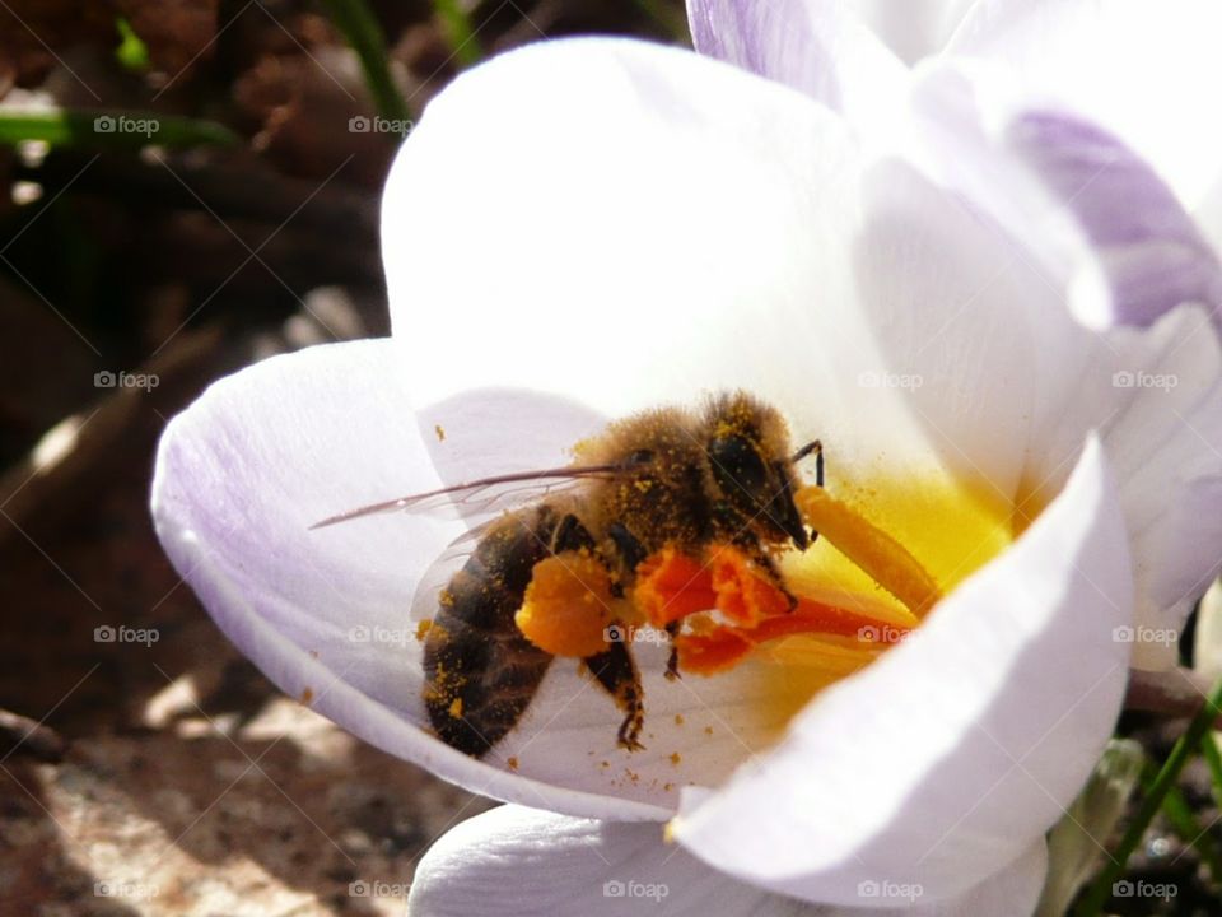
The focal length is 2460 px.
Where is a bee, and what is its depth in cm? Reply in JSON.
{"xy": [620, 533], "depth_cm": 7.4}
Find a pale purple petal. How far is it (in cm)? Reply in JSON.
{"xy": [336, 569], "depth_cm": 7.8}
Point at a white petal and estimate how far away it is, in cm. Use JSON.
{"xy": [628, 238], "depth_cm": 7.8}
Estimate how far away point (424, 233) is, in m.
0.080
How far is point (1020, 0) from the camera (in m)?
0.074
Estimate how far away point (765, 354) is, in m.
0.079
